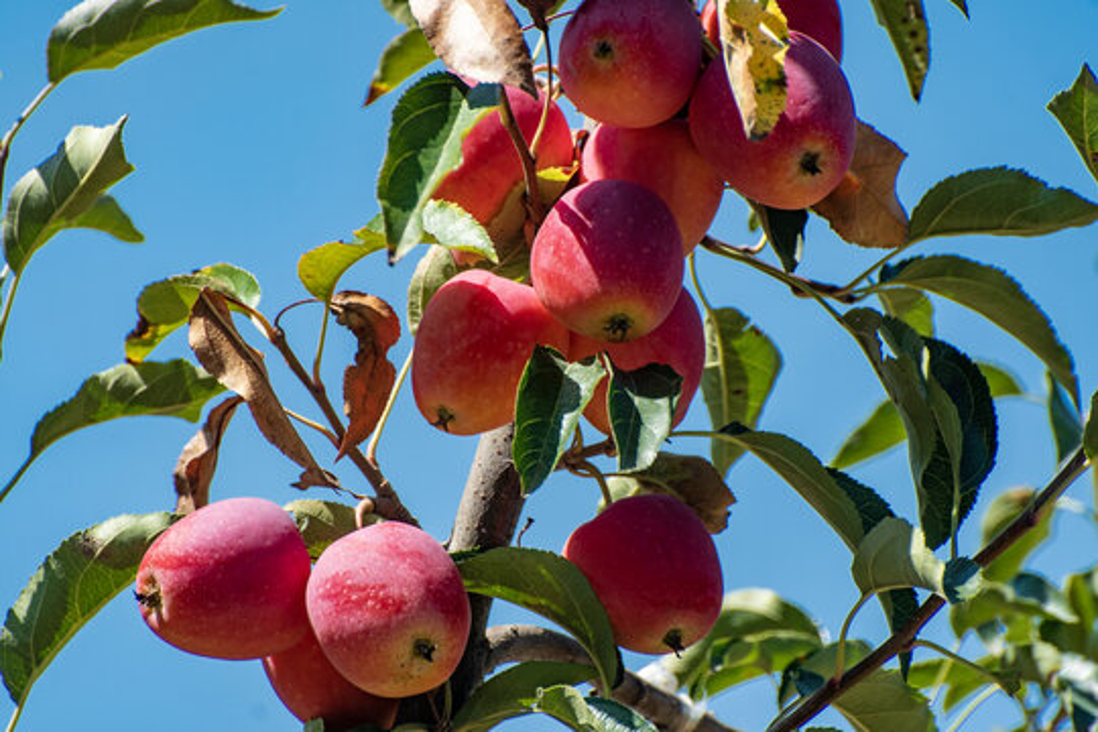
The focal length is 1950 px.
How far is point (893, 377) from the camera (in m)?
0.593
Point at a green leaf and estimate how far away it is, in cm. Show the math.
Position in the image: (989, 303)
Endpoints: (909, 259), (1074, 367)
Size in the image = √((1074 − 909)² + (367 − 259)²) = 197 px
True size ≈ 6.3 cm
Distance from the camera = focal length × true size / size in the image = 1950 × 6.3 / 197 = 62.4 cm
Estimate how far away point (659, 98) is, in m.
0.544
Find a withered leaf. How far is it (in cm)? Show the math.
Position in the image: (249, 381)
Endpoints: (196, 301), (328, 486)
Size in the image = √((328 − 196)² + (486 − 301)²) = 227 px
True size ≈ 6.7 cm
Distance from the camera = focal length × true size / size in the image = 1950 × 6.7 / 227 = 57.6 cm
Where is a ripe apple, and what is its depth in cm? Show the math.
Position in the image: (389, 608)
Endpoints: (354, 531), (425, 690)
Size in the image = √((425 − 354)² + (690 − 531)²) = 174 px
True size ≈ 4.7 cm
Distance from the camera = focal length × true size / size in the image = 1950 × 4.7 / 174 = 52.7 cm
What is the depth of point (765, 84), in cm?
51.6
